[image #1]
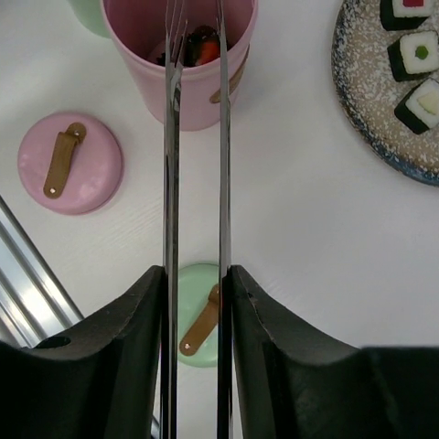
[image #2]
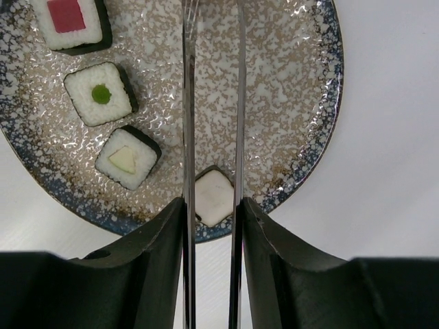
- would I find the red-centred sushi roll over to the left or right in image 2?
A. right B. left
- B
